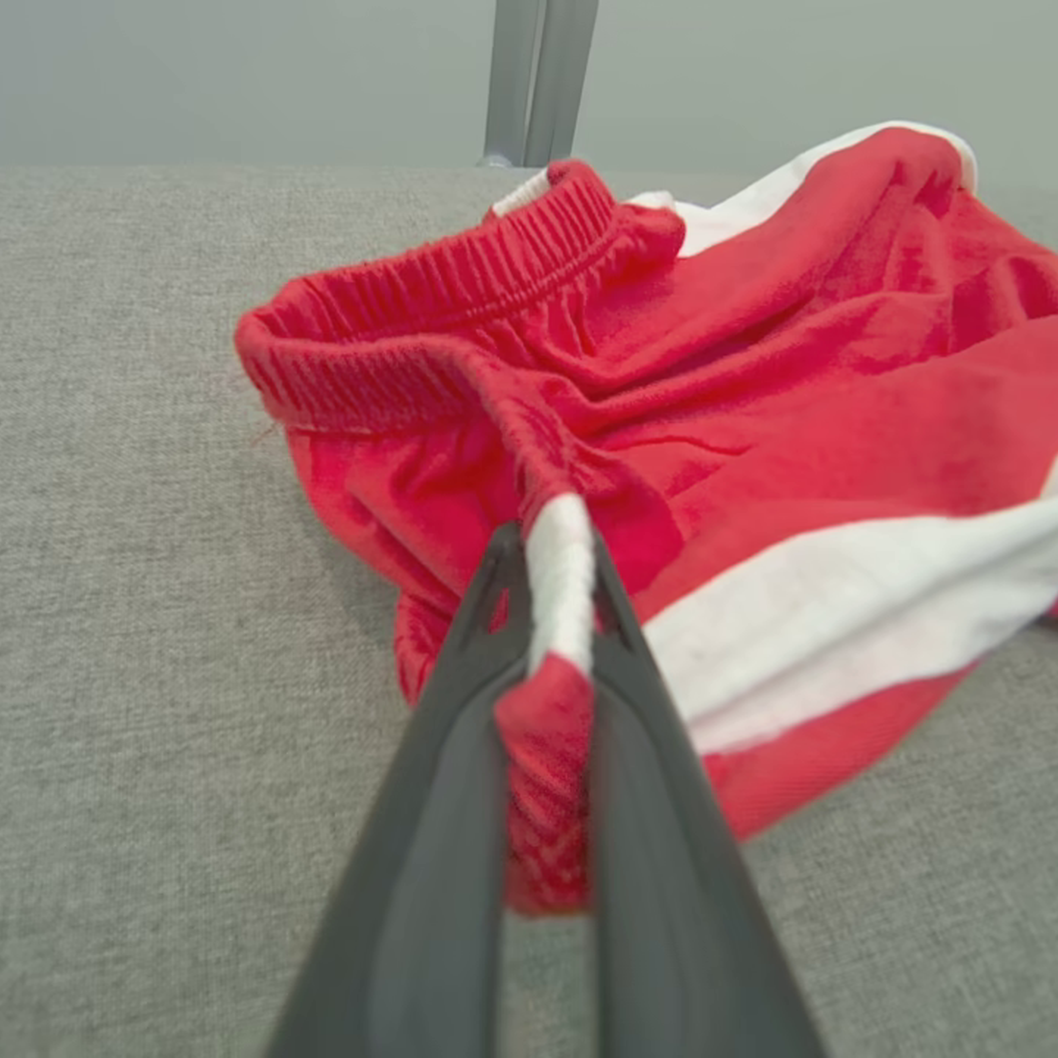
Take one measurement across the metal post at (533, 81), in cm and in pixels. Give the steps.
Actual size ≈ 7.3 cm
Opposite edges: (490, 78), (582, 86)
Size in pixels = √((582 - 490)² + (86 - 78)²) = 92 px
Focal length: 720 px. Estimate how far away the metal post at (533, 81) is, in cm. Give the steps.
Depth = focal length × actual size / size in pixels = 720 × 7.3 / 92 = 57.1 cm
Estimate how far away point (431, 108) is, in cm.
54.6
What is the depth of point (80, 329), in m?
0.188
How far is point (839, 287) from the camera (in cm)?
20.5
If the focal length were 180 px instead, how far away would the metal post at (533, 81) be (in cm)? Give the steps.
Depth = focal length × actual size / size in pixels = 180 × 7.3 / 92 = 14.3 cm
